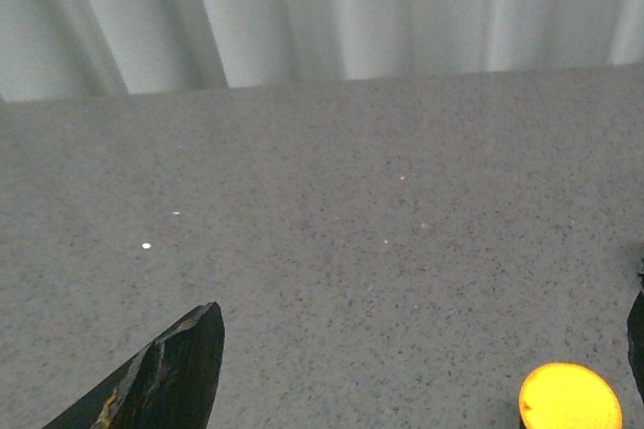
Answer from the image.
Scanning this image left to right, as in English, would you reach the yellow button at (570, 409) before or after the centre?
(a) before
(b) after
b
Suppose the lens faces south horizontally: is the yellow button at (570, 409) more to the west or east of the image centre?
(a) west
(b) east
a
